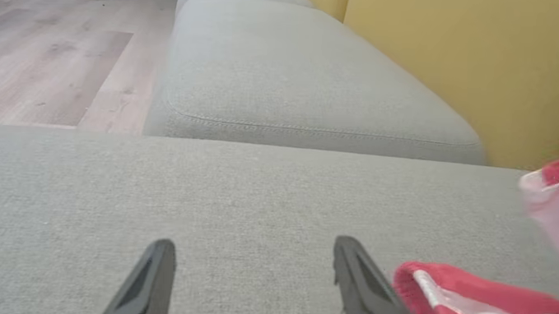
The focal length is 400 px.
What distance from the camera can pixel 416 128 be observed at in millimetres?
663

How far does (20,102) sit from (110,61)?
561 millimetres

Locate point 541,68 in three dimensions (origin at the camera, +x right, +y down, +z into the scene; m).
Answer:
(0.408, -0.136, 0.672)

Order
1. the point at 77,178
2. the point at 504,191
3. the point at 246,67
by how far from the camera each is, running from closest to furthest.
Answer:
1. the point at 77,178
2. the point at 504,191
3. the point at 246,67

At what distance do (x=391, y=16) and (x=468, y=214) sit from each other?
0.96 metres

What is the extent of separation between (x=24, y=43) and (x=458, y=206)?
2.04 metres

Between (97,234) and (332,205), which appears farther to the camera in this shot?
(332,205)

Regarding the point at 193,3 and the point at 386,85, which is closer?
the point at 386,85

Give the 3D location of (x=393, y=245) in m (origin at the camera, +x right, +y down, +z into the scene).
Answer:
(0.085, 0.066, 0.300)

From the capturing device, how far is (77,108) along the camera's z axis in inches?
51.74

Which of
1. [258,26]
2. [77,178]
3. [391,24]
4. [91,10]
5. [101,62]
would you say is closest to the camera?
[77,178]

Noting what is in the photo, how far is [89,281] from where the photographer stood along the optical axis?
0.22 m

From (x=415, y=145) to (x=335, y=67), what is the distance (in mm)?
232

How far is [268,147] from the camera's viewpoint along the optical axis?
1.491ft

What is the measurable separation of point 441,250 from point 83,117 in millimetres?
1232

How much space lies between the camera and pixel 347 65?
0.83 m

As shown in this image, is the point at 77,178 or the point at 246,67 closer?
the point at 77,178

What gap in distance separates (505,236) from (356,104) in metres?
0.37

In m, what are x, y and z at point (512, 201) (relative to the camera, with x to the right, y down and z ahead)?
(0.228, 0.045, 0.404)

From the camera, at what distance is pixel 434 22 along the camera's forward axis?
99.0 cm

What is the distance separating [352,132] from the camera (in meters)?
0.62

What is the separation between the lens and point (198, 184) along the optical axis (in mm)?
340

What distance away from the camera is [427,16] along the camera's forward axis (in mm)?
1024
